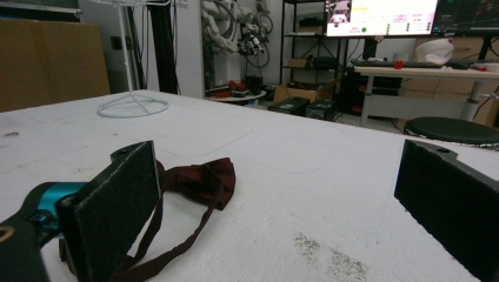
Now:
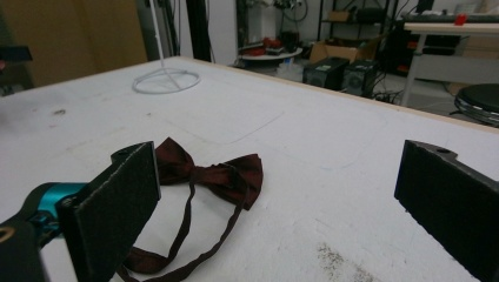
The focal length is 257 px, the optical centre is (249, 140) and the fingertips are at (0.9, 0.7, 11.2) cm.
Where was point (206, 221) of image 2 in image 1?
[178, 222]
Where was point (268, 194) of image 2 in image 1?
[241, 196]
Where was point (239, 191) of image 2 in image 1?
[212, 190]
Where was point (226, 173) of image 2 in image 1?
[199, 171]
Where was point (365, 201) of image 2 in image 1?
[335, 197]
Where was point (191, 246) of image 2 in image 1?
[162, 244]
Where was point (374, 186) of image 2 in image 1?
[343, 184]
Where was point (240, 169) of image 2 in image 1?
[213, 170]
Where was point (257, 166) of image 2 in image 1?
[229, 169]
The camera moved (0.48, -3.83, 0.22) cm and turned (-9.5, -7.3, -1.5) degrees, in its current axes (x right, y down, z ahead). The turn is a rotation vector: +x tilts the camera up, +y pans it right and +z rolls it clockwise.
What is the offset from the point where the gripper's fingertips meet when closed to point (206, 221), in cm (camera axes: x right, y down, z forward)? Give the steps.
In image 1: (178, 222)
Lens distortion: small
With the camera's turn undone = (178, 222) rotated by (9.5, 7.3, 1.5) degrees = (213, 174)
Disparity in y = 174 − 221 = -47 px
Pixels from centre = 174 − 140 = 34 px
Depth = (focal length × move down − pixels from centre × move ahead) ÷ disparity = (257 × (-3.83) − 34 × 0.22) ÷ (-47) = (-984.31 − 7.48) ÷ (-47) = -991.79 ÷ (-47) = 21.1 cm
Right of the camera = (x − centre x) × depth ÷ focal length = (206 − 249) × 21.1 ÷ 257 = -3.5 cm
Down from the camera = (y − centre y) × depth ÷ focal length = (221 − 140) × 21.1 ÷ 257 = 6.7 cm
Offset = (right, down, depth) − fingertips = (-3.5, 6.7, 21.1) − (0.9, 0.7, 11.2) = (-4.4, 6.0, 9.9) cm
Between the fingers? no
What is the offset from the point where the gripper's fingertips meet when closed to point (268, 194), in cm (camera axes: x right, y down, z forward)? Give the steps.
In image 1: (241, 196)
Lens distortion: small
With the camera's turn undone = (241, 196) rotated by (9.5, 7.3, 1.5) degrees = (273, 153)
Disparity in y = 153 − 194 = -41 px
Pixels from centre = 153 − 140 = 13 px
Depth = (focal length × move down − pixels from centre × move ahead) ÷ disparity = (257 × (-3.83) − 13 × 0.22) ÷ (-41) = (-984.31 − 2.86) ÷ (-41) = -987.17 ÷ (-41) = 24.1 cm
Right of the camera = (x − centre x) × depth ÷ focal length = (268 − 249) × 24.1 ÷ 257 = 1.8 cm
Down from the camera = (y − centre y) × depth ÷ focal length = (194 − 140) × 24.1 ÷ 257 = 5.1 cm
Offset = (right, down, depth) − fingertips = (1.8, 5.1, 24.1) − (0.9, 0.7, 11.2) = (0.9, 4.4, 12.9) cm
Between the fingers? no
